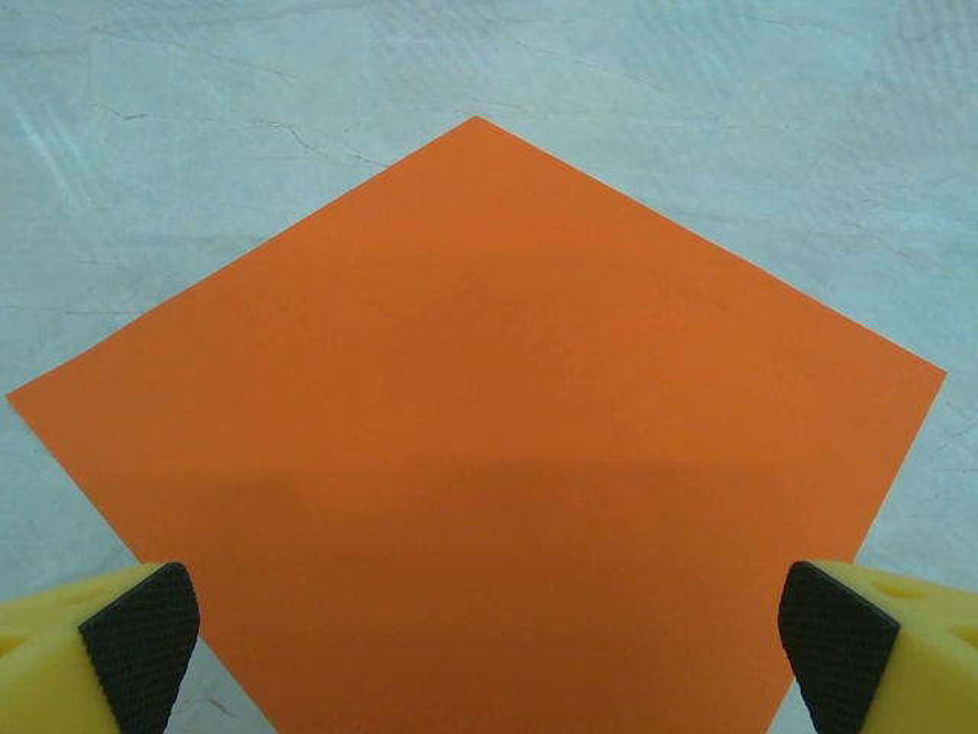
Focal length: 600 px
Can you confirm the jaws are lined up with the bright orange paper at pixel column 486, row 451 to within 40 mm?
Yes.
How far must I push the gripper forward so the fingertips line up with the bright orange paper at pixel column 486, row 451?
Something like 6.7 cm.
